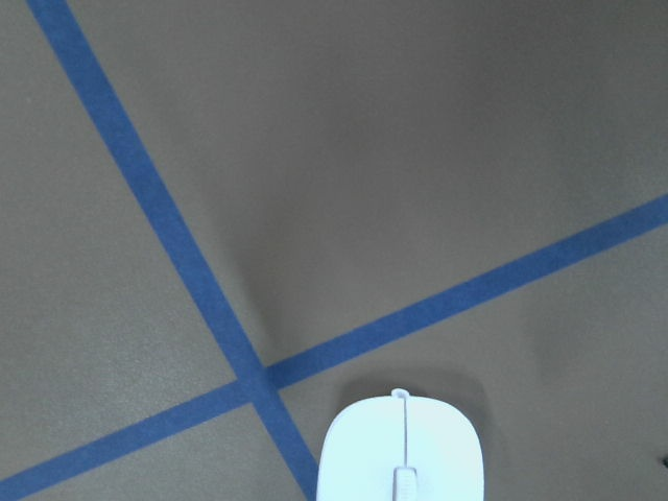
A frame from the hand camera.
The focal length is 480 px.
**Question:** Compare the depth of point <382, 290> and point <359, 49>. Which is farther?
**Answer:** Point <382, 290>, by depth.

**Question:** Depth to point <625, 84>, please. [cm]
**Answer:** Depth: 16cm.

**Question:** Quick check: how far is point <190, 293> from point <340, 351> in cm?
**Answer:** Somewhere around 6cm.

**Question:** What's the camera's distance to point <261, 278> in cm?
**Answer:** Around 17cm.

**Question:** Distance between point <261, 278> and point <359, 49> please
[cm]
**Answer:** The distance is about 8cm.

